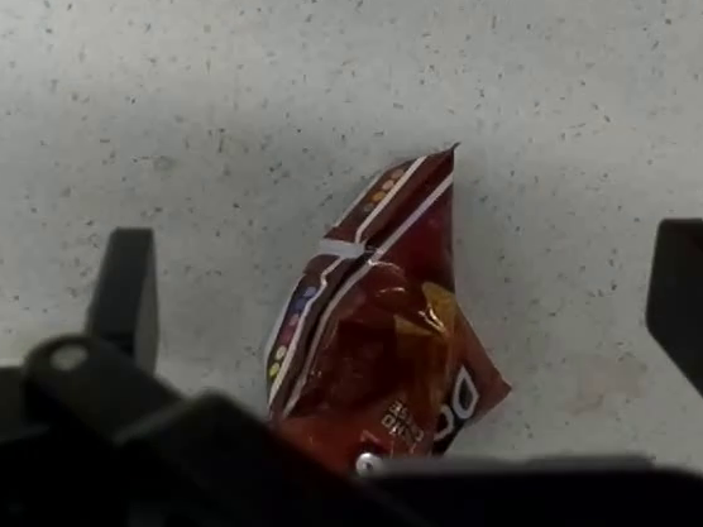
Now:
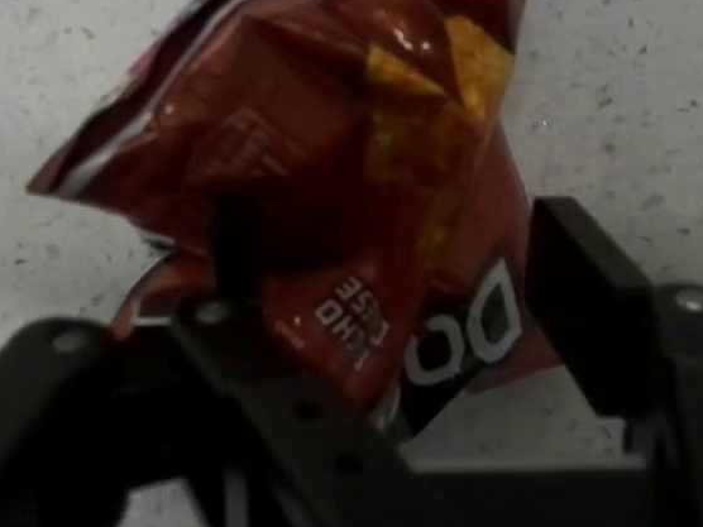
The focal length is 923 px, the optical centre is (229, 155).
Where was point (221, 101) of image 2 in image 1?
[334, 359]
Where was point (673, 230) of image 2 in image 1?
[547, 315]
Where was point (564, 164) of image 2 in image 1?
[485, 292]
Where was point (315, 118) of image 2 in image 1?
[382, 350]
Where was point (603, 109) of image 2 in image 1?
[501, 261]
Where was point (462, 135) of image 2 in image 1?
[441, 349]
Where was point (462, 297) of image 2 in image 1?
[448, 394]
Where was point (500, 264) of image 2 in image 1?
[463, 370]
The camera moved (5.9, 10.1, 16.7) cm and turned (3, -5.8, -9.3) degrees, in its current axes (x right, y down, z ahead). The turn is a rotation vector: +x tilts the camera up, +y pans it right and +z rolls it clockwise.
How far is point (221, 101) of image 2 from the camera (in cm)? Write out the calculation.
Match in image 1: (334, 359)
Lens distortion: small
Without the rotation = (334, 359) rotated by (-3, 5.8, 9.3) degrees = (392, 436)
Parallax in y = 436 - 101 = 335 px
Pixels from centre = 436 - 155 = 281 px
Depth = (focal length * move down - pixels from centre * move ahead) / parallax = (923 * 10.1 - 281 * 16.7) / 335 = (9322.3 - 4692.7) / 335 = 4629.6 / 335 = 13.8 cm
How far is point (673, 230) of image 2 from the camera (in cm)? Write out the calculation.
Match in image 1: (547, 315)
Lens distortion: small
Without the rotation = (547, 315) rotated by (-3, 5.8, 9.3) degrees = (624, 433)
Parallax in y = 433 - 230 = 203 px
Pixels from centre = 433 - 155 = 278 px
Depth = (focal length * move down - pixels from centre * move ahead) / parallax = (923 * 10.1 - 278 * 16.7) / 203 = (9322.3 - 4642.6) / 203 = 4679.7 / 203 = 23.1 cm
